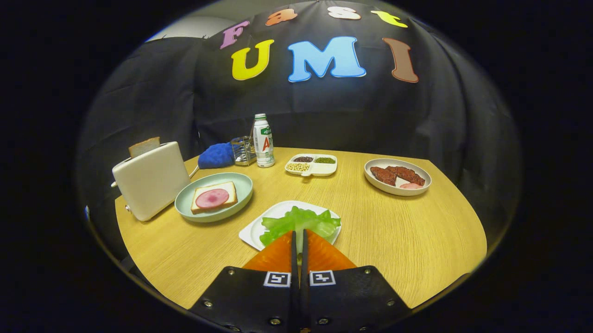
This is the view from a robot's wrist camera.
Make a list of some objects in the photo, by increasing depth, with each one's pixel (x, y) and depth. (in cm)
white square plate: [250, 234], 21.9 cm
pink ham slice: [215, 197], 30.2 cm
bread slice: [229, 186], 35.1 cm
brown meat patty: [408, 175], 36.3 cm
light green plate: [243, 184], 37.7 cm
brown meat patty: [382, 175], 37.9 cm
white divided tray: [315, 169], 45.8 cm
white round bowl: [383, 163], 46.6 cm
white bottle: [262, 134], 47.3 cm
clear glass cup: [243, 148], 52.0 cm
blue cloth: [221, 155], 52.2 cm

